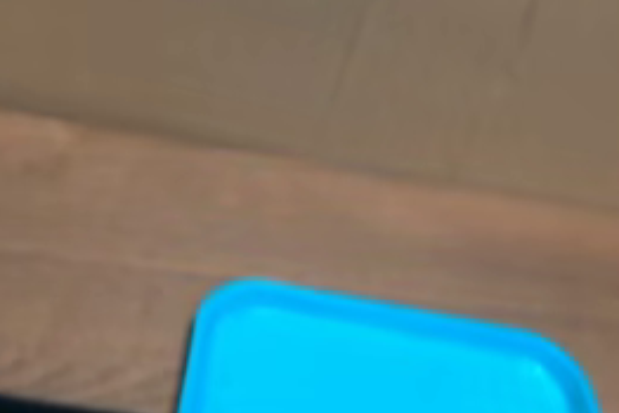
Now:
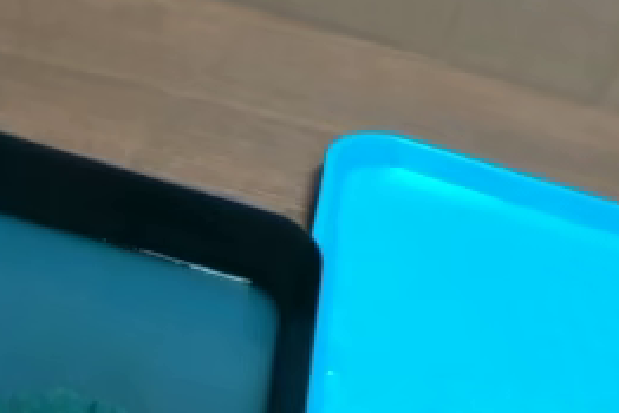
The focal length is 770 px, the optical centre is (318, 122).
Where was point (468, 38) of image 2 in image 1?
[339, 142]
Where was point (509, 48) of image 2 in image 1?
[375, 146]
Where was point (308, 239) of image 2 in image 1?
out of view
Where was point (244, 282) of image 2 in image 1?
out of view
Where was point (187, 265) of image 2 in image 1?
out of view
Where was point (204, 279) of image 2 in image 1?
out of view
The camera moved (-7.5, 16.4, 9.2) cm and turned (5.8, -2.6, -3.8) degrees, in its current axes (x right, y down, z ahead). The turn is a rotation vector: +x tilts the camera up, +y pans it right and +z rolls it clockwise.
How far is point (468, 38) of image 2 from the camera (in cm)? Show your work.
Match in image 1: (339, 142)
Lens distortion: small
Without the rotation = (339, 142) rotated by (-5.8, 2.6, 3.8) degrees = (370, 223)
Disparity in y = 223 - 38 = 185 px
Pixels from centre = 223 - 122 = 101 px
Depth = (focal length * move down - pixels from centre * move ahead) / disparity = (770 * 16.4 - 101 * 9.2) / 185 = (12628 - 929.2) / 185 = 11698.8 / 185 = 63.2 cm
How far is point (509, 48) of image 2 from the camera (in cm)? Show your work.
Match in image 1: (375, 146)
Lens distortion: small
Without the rotation = (375, 146) rotated by (-5.8, 2.6, 3.8) degrees = (407, 230)
Disparity in y = 230 - 48 = 182 px
Pixels from centre = 230 - 122 = 108 px
Depth = (focal length * move down - pixels from centre * move ahead) / disparity = (770 * 16.4 - 108 * 9.2) / 182 = (12628 - 993.6) / 182 = 11634.4 / 182 = 63.9 cm
